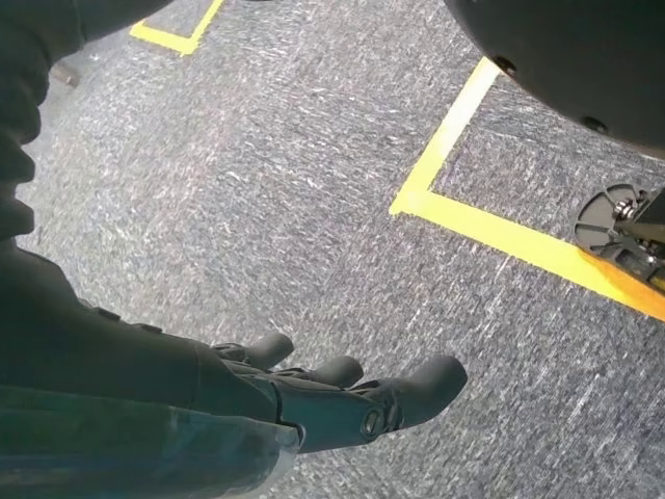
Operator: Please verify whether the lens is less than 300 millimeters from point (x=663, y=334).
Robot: no
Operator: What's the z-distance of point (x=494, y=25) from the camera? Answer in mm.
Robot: 126
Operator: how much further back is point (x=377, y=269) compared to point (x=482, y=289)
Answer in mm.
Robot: 110
